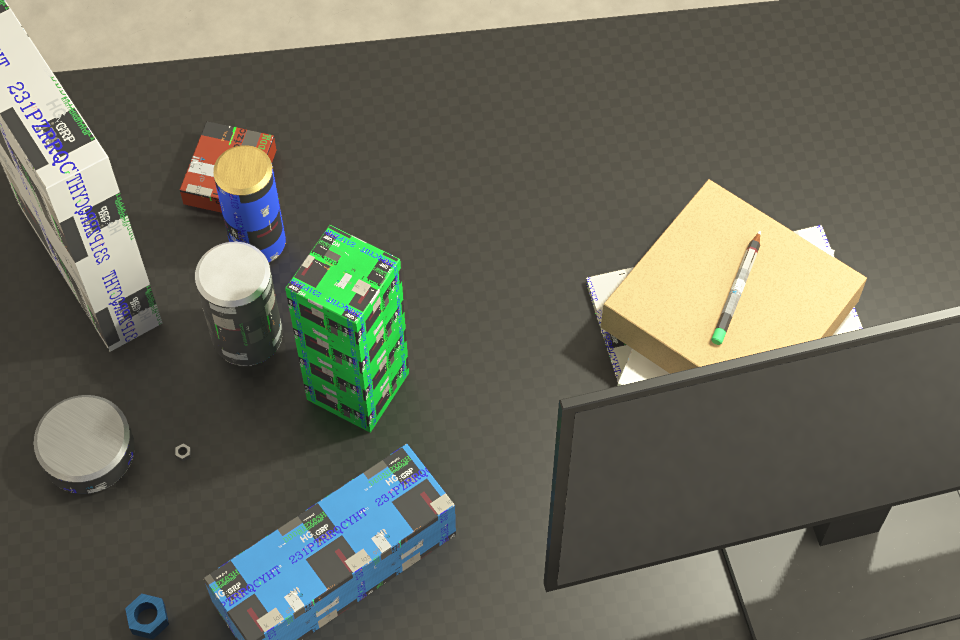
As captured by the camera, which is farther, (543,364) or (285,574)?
(543,364)

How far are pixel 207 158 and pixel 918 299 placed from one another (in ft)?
2.273

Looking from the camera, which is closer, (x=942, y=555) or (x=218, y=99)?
(x=942, y=555)

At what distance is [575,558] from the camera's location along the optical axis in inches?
56.75

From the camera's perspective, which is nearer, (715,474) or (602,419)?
(602,419)

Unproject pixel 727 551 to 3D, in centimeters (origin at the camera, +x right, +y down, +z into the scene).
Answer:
(21.6, 20.2, 160.4)

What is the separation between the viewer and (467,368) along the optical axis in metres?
1.699

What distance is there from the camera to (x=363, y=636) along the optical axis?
157.8 centimetres

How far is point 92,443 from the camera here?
1626mm

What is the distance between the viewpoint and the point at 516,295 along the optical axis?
5.694 feet

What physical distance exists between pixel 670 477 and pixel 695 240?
0.386 meters

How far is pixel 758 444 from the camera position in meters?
1.329

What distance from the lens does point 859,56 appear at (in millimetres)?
1866

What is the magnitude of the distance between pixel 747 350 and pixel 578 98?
36.0cm

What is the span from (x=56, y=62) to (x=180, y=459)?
4.816ft

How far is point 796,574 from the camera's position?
1594mm

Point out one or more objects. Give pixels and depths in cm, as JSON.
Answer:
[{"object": "can", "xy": [84, 444], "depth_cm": 162.5}]

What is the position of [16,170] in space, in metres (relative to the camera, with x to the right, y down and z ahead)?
(-0.407, -0.131, 1.610)
